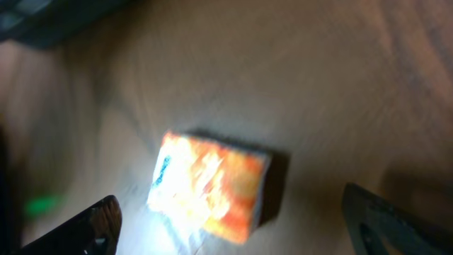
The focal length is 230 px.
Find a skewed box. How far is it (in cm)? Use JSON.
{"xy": [211, 185], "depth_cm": 14.1}
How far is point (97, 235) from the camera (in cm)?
7.7
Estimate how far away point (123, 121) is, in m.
0.213
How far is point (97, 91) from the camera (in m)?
0.230
